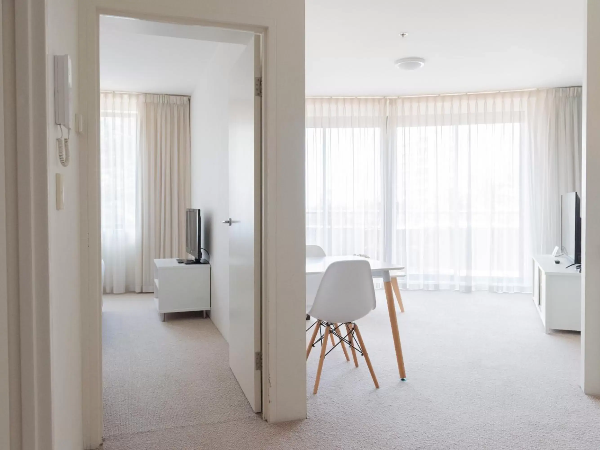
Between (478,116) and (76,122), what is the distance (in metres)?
5.46

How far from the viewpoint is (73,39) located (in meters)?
2.11

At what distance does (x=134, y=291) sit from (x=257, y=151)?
4.56 m

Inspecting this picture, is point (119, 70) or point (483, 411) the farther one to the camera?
point (119, 70)

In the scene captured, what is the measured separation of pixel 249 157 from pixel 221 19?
74 centimetres

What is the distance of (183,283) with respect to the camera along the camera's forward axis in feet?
16.2

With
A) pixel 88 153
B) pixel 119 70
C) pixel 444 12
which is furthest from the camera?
pixel 119 70

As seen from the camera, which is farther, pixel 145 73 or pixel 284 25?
pixel 145 73

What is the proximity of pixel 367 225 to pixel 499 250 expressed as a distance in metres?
1.75

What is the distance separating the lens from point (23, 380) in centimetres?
129

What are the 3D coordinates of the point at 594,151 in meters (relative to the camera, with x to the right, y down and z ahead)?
(1.78, -0.44, 2.91)

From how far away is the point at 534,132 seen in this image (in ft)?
20.1

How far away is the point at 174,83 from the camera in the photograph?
5.82 metres

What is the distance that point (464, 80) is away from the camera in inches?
221

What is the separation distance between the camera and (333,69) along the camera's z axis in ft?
16.8

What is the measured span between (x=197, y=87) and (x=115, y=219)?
2.07 m

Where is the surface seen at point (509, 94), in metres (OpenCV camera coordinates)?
(2.71, -1.69, 6.21)

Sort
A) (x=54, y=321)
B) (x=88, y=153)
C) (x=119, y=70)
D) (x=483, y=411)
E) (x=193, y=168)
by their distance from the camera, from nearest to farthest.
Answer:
(x=54, y=321), (x=88, y=153), (x=483, y=411), (x=119, y=70), (x=193, y=168)

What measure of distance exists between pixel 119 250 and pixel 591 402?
216 inches

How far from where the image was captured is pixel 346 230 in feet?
21.6

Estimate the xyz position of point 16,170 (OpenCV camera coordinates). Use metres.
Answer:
(-0.76, -0.15, 1.27)

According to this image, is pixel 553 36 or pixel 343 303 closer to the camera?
pixel 343 303

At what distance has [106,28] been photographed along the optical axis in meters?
3.90
